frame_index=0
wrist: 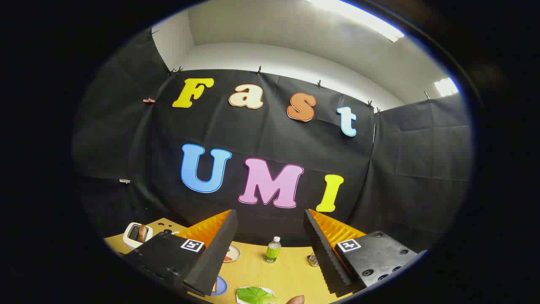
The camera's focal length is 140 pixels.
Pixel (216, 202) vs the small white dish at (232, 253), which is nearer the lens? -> the small white dish at (232, 253)
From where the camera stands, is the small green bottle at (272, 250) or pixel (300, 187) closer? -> the small green bottle at (272, 250)
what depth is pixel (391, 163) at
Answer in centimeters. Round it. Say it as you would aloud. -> seventy-six centimetres
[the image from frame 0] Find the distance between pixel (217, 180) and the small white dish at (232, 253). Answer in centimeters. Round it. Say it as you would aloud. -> forty-eight centimetres
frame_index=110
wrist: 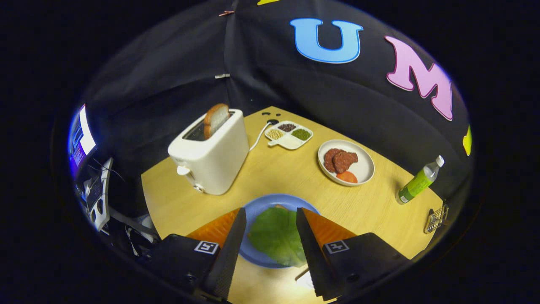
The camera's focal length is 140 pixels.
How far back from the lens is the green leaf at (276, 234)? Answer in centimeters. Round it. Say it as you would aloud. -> twenty-three centimetres
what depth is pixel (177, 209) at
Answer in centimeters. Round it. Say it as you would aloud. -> twenty-eight centimetres
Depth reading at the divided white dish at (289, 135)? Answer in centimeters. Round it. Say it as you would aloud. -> forty-nine centimetres
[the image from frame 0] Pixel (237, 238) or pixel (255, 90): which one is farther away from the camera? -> pixel (255, 90)
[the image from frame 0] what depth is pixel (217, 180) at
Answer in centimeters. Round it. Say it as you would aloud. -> seventy-three centimetres
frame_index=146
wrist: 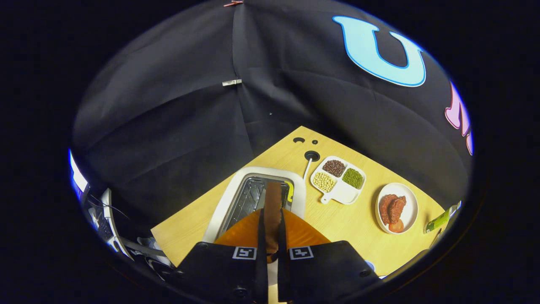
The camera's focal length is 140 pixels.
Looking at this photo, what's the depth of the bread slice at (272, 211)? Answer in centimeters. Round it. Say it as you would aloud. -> twelve centimetres
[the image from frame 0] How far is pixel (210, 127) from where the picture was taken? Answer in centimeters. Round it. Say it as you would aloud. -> seventy-seven centimetres
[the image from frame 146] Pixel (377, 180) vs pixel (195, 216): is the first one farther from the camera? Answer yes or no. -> yes
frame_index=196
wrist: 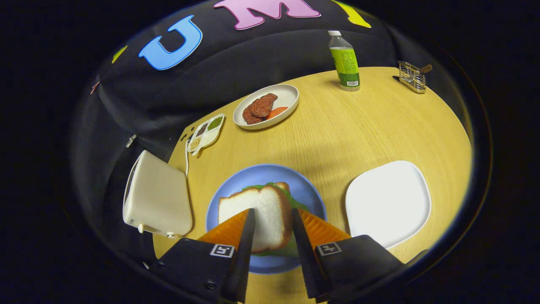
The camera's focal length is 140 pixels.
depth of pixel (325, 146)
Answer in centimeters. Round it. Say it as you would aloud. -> twenty-three centimetres
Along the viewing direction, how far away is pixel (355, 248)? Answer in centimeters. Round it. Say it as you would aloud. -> six centimetres
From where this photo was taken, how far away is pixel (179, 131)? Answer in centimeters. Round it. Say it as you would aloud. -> sixty-seven centimetres
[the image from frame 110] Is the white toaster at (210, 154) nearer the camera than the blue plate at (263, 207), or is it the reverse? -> the white toaster
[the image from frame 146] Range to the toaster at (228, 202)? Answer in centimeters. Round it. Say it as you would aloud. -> seventeen centimetres
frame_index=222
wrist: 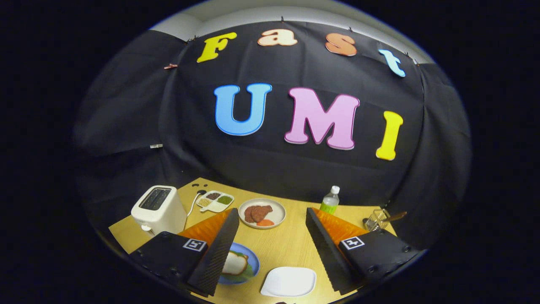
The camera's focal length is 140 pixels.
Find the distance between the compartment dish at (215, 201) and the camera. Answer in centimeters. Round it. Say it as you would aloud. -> fifty-six centimetres
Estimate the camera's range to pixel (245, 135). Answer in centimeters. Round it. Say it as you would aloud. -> sixty-eight centimetres
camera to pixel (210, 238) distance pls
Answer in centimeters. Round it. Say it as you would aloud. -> eight centimetres
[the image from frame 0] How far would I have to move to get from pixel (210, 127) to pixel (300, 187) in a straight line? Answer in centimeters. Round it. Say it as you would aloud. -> sixty-eight centimetres
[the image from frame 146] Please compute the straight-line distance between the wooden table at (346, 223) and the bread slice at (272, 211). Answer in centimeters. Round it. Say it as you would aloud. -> twenty-seven centimetres
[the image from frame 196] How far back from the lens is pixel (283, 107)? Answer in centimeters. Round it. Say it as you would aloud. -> thirty-three centimetres
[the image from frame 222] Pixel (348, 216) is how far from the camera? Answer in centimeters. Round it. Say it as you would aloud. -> fifty-one centimetres
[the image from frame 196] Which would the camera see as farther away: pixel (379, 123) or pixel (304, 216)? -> pixel (379, 123)
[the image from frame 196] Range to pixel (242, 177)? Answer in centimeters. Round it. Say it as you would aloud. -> twenty-three centimetres
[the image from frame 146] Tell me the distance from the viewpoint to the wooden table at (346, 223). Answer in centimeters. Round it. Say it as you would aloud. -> twenty-seven centimetres
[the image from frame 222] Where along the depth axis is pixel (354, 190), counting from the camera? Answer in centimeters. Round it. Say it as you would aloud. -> sixty-three centimetres
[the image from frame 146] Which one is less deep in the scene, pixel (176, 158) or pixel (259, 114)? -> pixel (176, 158)
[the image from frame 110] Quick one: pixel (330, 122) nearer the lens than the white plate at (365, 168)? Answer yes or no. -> no
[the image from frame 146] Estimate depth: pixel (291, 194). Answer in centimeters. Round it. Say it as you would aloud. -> eighteen centimetres
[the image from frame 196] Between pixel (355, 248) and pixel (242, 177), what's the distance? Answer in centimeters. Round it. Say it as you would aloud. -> twenty centimetres
